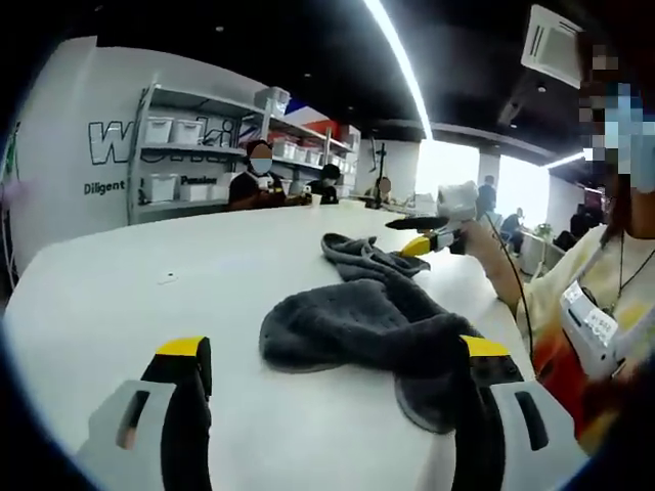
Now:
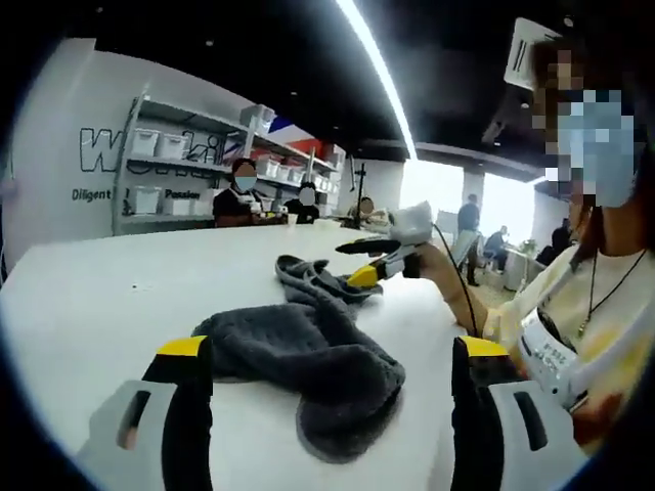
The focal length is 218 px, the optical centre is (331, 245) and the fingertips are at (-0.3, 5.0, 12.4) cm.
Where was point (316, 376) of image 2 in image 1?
[419, 349]
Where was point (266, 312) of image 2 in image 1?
[346, 290]
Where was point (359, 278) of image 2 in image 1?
[412, 253]
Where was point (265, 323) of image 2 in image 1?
[347, 302]
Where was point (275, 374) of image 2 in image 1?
[374, 354]
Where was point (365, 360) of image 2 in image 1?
[462, 328]
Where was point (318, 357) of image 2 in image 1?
[421, 329]
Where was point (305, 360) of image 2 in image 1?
[408, 335]
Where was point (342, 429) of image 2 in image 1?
[444, 399]
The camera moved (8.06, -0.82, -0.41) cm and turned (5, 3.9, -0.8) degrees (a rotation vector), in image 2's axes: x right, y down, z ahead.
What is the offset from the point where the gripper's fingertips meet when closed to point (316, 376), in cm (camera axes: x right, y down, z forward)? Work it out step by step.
In image 1: (419, 349)
Lens distortion: too large to triangulate
Depth by eye ≈ 17.2 cm
Right of the camera ≈ -1.3 cm
Down from the camera ≈ 12.0 cm
Offset = (right, down, depth) − fingertips = (-1.3, 12.0, 17.2) − (-0.3, 5.0, 12.4) = (-1.0, 7.0, 4.8) cm
Would closing now pinch that exact spot? no
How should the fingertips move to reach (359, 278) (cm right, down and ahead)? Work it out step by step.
In image 1: (412, 253)
Lens distortion: too large to triangulate
Depth by eye ≈ 32.1 cm
Right of the camera ≈ 4.3 cm
Down from the camera ≈ 5.0 cm
Offset = (right, down, depth) − fingertips = (4.3, 5.0, 32.1) − (-0.3, 5.0, 12.4) = (4.6, 0.0, 19.7) cm
Would closing now pinch that exact spot? no
